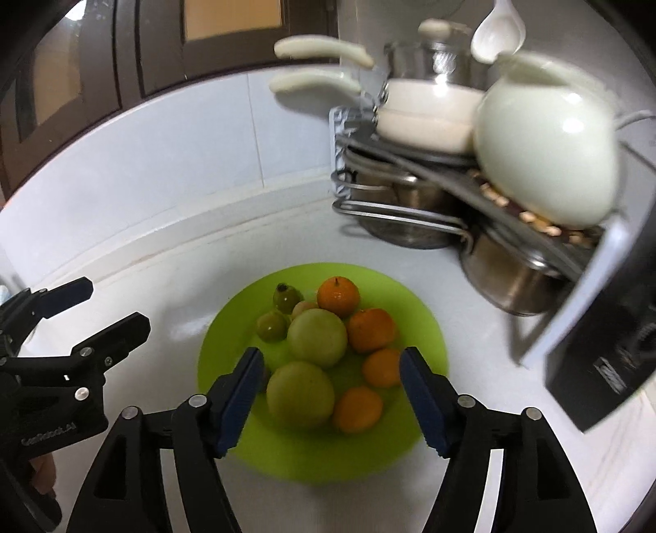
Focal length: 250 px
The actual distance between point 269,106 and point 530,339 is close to 47.5cm.
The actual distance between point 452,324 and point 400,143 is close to 21.9cm.
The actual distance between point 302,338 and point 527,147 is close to 22.4cm.
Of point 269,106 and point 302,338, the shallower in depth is point 302,338.
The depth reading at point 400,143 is 26.7cm.
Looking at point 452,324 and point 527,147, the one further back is point 452,324.
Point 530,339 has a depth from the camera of 21.7cm.
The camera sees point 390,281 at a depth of 26.3cm.
